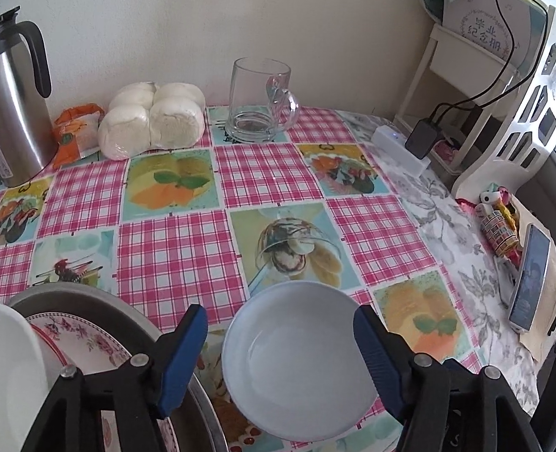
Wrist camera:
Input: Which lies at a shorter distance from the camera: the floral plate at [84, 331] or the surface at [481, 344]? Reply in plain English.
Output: Between the surface at [481, 344] and the floral plate at [84, 331], the nearer to the camera turns out to be the floral plate at [84, 331].
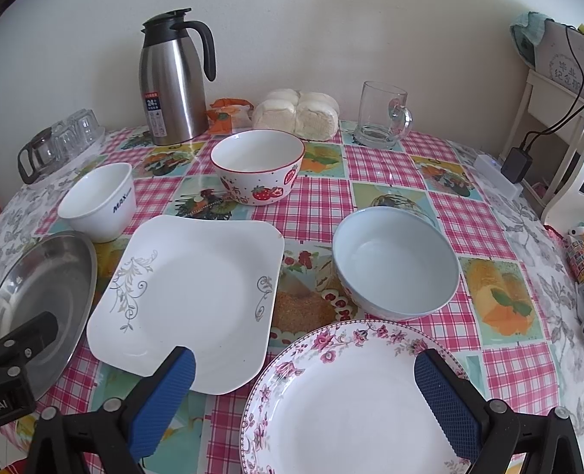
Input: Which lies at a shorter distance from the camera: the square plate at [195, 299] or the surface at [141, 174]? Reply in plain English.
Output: Between the surface at [141, 174] and the square plate at [195, 299], the nearer to the camera turns out to be the square plate at [195, 299].
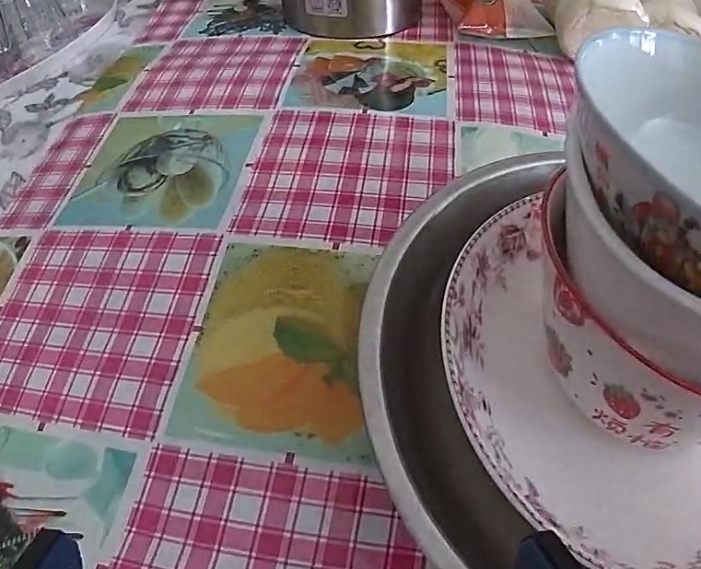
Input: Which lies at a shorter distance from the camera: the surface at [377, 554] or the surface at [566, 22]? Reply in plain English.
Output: Between the surface at [566, 22] and the surface at [377, 554], the nearer to the camera turns out to be the surface at [377, 554].
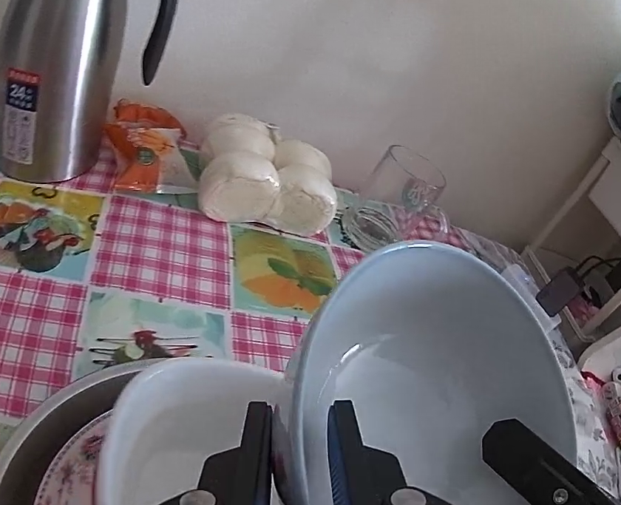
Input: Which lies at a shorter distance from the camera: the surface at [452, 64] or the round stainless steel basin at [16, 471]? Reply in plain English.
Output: Between the round stainless steel basin at [16, 471] and the surface at [452, 64], the nearer to the camera turns out to be the round stainless steel basin at [16, 471].
